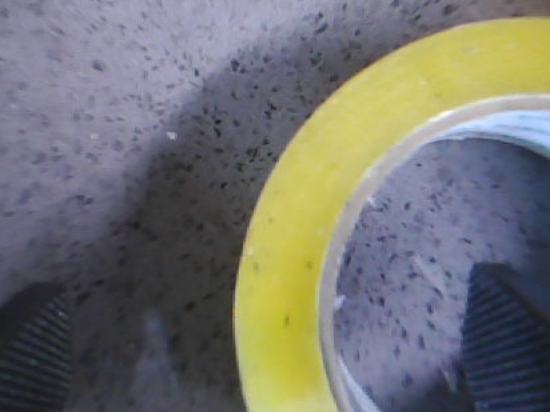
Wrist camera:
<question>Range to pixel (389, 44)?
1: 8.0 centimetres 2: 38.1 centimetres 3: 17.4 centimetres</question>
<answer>3</answer>
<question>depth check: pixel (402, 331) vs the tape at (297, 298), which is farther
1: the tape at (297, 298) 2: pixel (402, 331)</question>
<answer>2</answer>
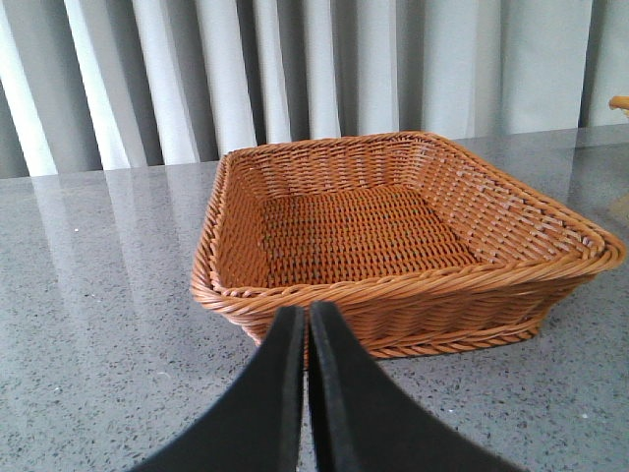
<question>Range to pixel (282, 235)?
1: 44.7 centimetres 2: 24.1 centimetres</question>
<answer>1</answer>
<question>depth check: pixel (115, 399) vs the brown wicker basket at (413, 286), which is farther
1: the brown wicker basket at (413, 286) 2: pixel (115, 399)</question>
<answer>2</answer>
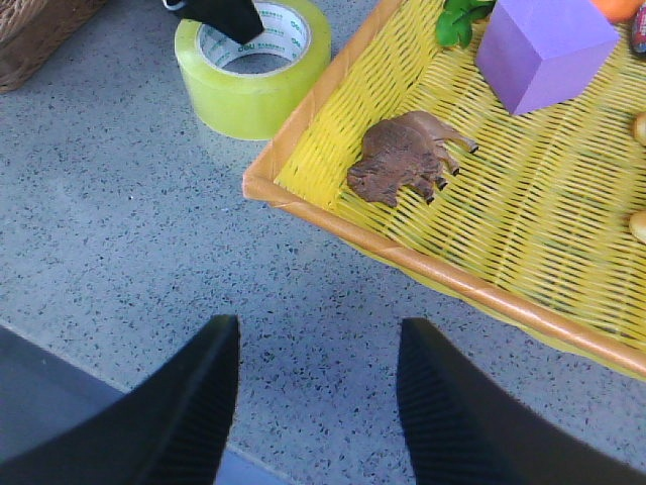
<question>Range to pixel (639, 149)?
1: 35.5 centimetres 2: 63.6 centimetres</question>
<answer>1</answer>
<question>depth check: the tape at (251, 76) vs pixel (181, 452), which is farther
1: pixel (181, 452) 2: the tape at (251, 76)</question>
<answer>2</answer>
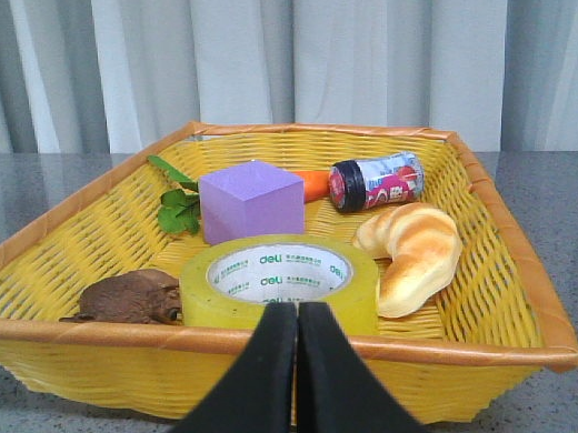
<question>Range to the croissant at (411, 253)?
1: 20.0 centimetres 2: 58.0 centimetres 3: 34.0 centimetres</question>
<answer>3</answer>
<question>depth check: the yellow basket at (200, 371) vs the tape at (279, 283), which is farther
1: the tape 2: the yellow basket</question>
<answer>1</answer>
